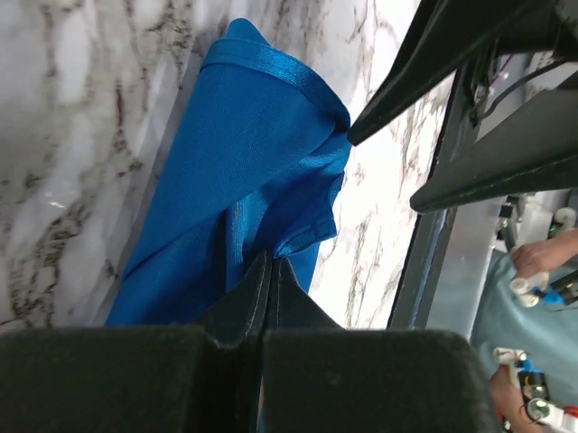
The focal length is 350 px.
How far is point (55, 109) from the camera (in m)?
0.094
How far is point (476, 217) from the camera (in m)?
0.596
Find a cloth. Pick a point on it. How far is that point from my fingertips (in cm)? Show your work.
Where the fingertips would meet: at (276, 265), depth: about 14.9 cm
Cloth: at (251, 178), depth: about 12.3 cm
Forward = object depth - fingertip depth = 12.3 - 14.9 = -2.6 cm
Right of the fingertips: about -0.7 cm
Down from the fingertips: about -3.4 cm
Straight-line distance = sqrt(forward^2 + right^2 + down^2) = sqrt((-2.6)^2 + (-0.7)^2 + (-3.4)^2) = 4.3 cm
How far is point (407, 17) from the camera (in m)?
0.252
